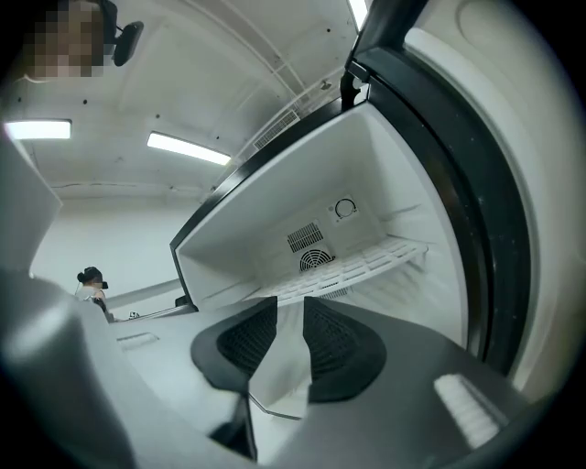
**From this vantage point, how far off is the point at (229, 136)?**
approximately 219.5 cm

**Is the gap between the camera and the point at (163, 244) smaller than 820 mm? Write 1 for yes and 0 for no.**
0

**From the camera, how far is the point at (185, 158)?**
approximately 196.5 cm

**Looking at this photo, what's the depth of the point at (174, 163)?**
approximately 191.2 cm

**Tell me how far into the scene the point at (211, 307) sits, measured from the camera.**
approximately 23.4 cm

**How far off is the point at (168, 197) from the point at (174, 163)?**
approximately 84.4 cm

